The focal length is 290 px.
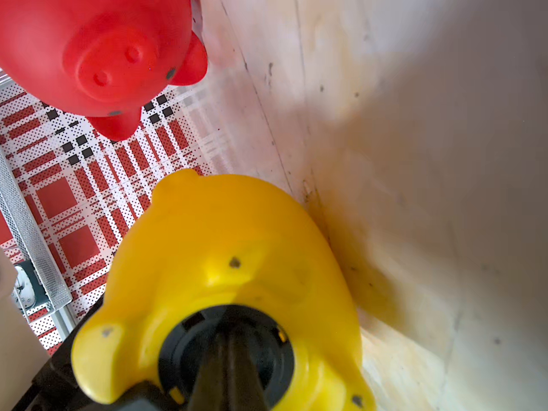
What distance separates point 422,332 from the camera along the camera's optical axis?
10.0 cm

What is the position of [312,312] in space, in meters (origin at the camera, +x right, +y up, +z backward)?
(0.011, -0.032, -0.096)

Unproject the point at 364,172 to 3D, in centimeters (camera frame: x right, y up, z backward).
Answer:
(2.4, 0.9, -8.5)

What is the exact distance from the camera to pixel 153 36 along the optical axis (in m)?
0.114

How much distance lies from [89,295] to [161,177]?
0.977 feet

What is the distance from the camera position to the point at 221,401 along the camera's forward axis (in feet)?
0.228

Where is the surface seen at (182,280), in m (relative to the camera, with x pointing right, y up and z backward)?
(-0.028, -0.021, -0.083)

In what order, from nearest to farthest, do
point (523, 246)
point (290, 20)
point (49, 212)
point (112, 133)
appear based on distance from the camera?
point (523, 246), point (290, 20), point (112, 133), point (49, 212)

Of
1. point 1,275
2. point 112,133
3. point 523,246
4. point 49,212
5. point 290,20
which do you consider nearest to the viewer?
point 523,246

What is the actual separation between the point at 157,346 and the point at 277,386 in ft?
0.133

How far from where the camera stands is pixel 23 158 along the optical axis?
0.555 meters

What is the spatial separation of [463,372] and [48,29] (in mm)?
177

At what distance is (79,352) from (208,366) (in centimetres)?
3.7

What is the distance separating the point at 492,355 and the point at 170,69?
152mm

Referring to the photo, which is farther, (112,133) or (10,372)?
(112,133)

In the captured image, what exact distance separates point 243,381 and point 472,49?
79mm

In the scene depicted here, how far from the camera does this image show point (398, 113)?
0.208ft

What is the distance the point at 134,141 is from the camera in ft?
2.050

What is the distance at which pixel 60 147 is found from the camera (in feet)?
1.898

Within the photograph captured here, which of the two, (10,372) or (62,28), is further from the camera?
(10,372)

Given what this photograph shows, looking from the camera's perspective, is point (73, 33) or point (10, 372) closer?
point (73, 33)

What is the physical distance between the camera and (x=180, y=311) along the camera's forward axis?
0.082 meters

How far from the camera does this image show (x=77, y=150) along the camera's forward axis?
1.933ft
